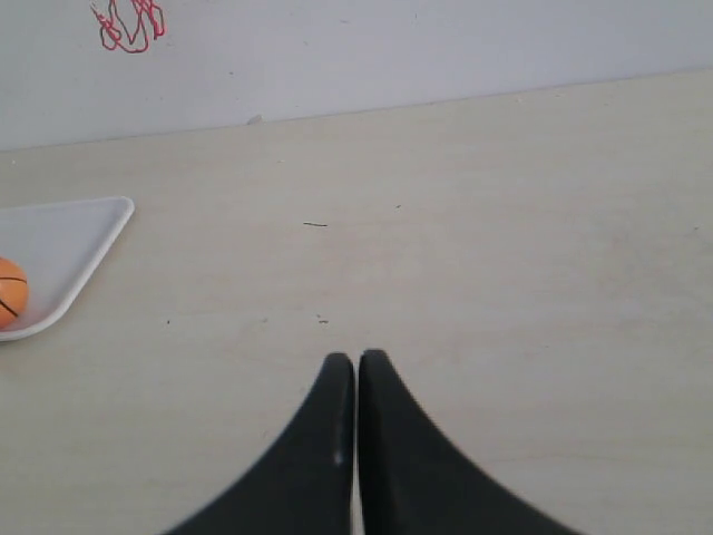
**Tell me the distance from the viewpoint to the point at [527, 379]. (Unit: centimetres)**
30.8 centimetres

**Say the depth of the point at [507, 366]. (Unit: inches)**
12.5 inches

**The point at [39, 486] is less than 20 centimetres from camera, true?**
no

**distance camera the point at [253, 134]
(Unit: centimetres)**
66.3 centimetres

